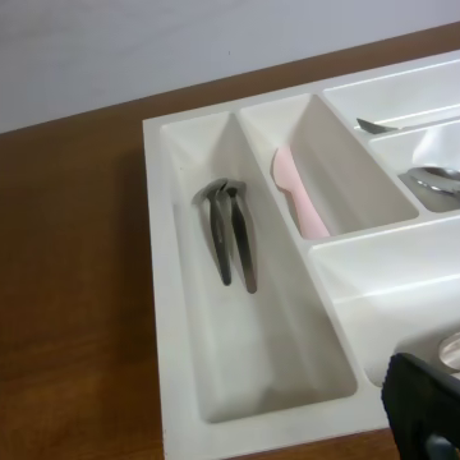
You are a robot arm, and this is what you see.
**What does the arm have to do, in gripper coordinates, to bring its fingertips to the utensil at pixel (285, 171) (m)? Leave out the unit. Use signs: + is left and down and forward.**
(-0.088, 0.050, 0.304)

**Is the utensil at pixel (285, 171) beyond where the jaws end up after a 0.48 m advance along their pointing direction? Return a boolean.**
false

